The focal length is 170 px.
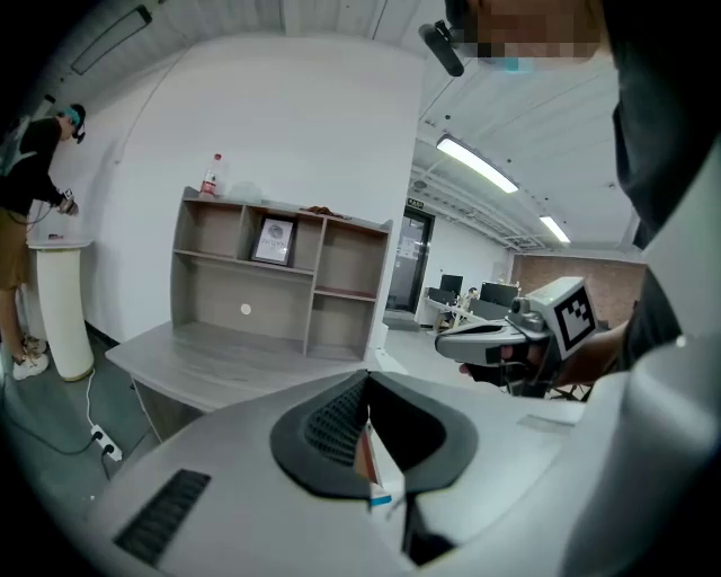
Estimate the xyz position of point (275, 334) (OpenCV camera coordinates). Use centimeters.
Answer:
(-41.0, 21.9, 73.6)

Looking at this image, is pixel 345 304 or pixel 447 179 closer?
pixel 345 304

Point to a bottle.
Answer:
(210,178)

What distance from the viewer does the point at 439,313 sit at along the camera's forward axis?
368.5 cm

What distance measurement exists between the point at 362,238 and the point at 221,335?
2.521 feet

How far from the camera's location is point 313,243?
72.4 centimetres

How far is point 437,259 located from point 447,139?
2.784m

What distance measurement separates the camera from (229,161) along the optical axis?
574 mm

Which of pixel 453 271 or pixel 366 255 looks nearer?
pixel 366 255

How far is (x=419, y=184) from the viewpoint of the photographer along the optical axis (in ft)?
7.392

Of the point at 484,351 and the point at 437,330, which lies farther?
the point at 437,330

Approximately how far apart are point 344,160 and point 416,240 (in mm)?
3225

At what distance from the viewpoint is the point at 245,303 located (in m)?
0.688

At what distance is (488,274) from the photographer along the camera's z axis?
4.016m

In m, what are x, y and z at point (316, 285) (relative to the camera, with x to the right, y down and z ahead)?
(-0.205, -0.008, 0.730)

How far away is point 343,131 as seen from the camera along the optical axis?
2.170 feet

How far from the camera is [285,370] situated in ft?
1.742

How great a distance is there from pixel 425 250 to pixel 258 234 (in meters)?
3.589
